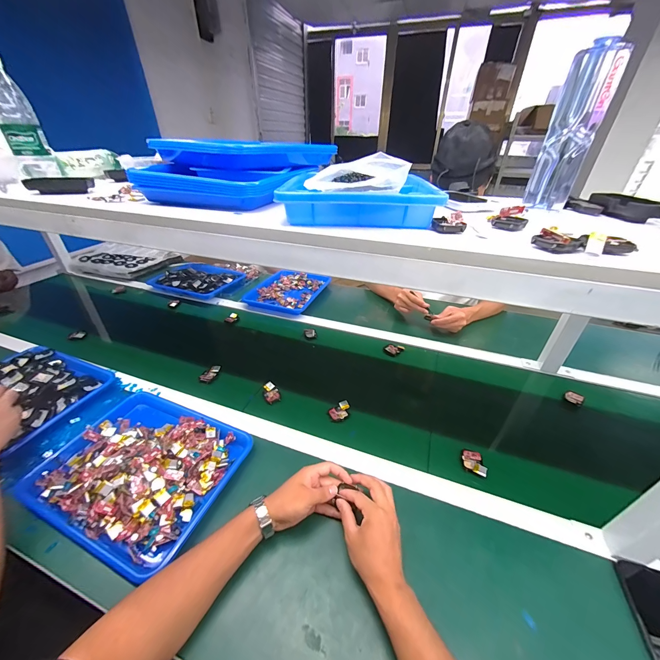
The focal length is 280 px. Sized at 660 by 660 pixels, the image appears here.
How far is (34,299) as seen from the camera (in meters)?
1.235

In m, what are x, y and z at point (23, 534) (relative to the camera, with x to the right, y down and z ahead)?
(-0.474, 0.315, 0.438)

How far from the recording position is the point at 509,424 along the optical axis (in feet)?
2.872

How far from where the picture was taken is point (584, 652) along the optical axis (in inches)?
13.33

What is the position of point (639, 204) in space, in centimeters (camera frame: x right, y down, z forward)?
(43.5, -17.6, 39.9)

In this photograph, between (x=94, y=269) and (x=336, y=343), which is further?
(x=94, y=269)

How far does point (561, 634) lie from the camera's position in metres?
0.352

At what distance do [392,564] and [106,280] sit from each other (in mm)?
1438

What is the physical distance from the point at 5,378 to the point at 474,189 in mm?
1231

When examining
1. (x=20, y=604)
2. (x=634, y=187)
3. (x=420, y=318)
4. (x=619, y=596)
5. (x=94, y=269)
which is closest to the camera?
(x=619, y=596)

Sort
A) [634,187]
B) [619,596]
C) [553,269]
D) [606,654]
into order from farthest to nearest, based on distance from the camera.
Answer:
[634,187] → [619,596] → [606,654] → [553,269]

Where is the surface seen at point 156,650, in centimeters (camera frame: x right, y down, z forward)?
(-19.1, 35.3, 31.2)

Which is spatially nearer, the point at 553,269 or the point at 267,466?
the point at 553,269

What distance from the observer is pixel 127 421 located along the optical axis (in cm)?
60.0

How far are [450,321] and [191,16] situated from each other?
2556 mm

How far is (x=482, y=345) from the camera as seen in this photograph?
0.853m

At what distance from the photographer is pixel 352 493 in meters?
0.425

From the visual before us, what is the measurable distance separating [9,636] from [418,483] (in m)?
0.817

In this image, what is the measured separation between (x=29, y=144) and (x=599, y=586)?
1.189m

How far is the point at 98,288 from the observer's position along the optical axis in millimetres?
1268

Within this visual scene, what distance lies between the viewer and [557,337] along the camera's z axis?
0.695 metres

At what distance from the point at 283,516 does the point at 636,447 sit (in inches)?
26.96

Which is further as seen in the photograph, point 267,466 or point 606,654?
point 267,466
